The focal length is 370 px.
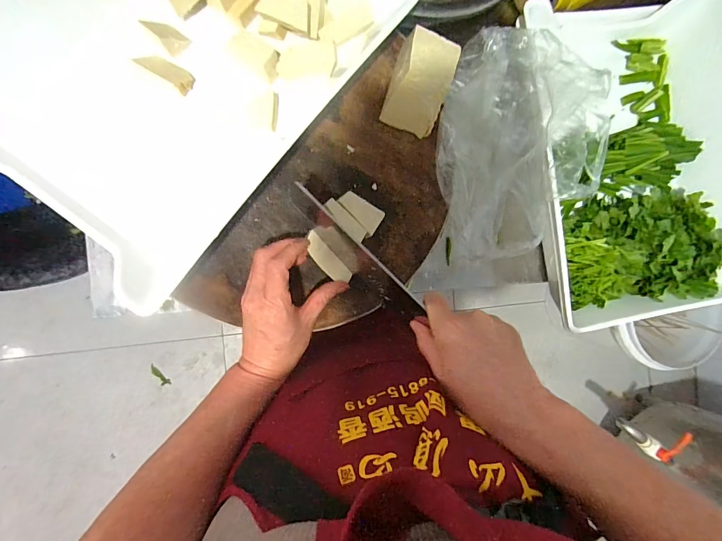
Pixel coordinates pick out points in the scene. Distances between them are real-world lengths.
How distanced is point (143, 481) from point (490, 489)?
0.865 ft

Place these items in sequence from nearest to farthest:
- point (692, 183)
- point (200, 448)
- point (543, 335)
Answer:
1. point (200, 448)
2. point (692, 183)
3. point (543, 335)

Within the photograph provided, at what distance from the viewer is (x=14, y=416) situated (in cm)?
109.7

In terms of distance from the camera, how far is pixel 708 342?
1.054m

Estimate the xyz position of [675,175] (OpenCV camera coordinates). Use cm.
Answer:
(43.6, -13.1, 51.0)

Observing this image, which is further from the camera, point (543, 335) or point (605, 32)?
point (543, 335)

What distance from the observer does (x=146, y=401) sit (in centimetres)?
115.9

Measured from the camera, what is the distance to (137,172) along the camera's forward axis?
408 millimetres

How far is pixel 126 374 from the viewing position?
114.9cm

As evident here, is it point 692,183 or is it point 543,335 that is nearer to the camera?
point 692,183

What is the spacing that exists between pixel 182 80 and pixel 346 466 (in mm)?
374

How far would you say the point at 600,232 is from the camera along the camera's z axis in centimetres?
47.3

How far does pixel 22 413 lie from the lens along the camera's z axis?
3.602ft

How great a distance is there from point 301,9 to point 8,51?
260 millimetres

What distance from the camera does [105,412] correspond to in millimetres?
1134

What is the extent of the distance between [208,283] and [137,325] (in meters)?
0.938

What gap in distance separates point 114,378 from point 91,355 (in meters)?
0.098

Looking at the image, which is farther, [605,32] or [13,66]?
[605,32]

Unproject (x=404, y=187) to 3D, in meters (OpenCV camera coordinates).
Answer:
(0.051, -0.096, 0.423)

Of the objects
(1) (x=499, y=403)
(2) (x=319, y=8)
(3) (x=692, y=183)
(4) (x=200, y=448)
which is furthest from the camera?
(3) (x=692, y=183)

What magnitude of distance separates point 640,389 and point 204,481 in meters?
1.732

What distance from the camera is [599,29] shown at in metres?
0.503

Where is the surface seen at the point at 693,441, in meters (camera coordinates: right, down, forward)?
(0.940, 0.484, 1.040)
